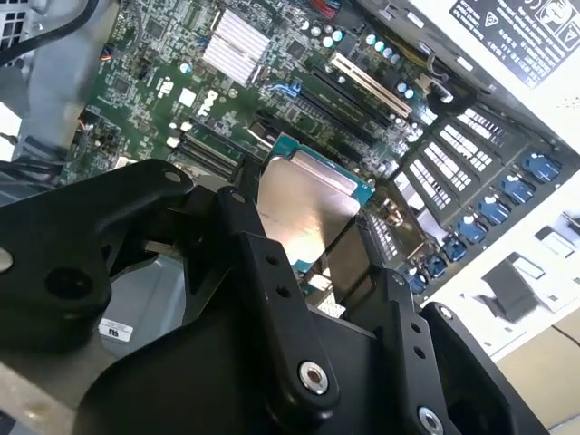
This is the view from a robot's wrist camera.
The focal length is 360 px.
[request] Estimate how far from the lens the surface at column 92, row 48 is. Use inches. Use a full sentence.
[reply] From where the picture was taken, the surface at column 92, row 48 is about 12.4 inches away.
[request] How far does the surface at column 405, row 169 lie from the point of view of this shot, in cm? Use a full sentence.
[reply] Measured from the camera, the surface at column 405, row 169 is 36.1 centimeters away.
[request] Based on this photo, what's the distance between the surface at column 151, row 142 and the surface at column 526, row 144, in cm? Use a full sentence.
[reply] Measured point to point, the surface at column 151, row 142 and the surface at column 526, row 144 are 31.5 centimeters apart.
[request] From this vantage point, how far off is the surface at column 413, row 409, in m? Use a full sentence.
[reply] In this image, the depth of the surface at column 413, row 409 is roughly 0.068 meters.
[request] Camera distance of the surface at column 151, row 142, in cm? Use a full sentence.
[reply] Along the camera's viewing axis, the surface at column 151, row 142 is 34.8 centimeters out.
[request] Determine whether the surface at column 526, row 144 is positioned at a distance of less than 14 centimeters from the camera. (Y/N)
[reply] N.
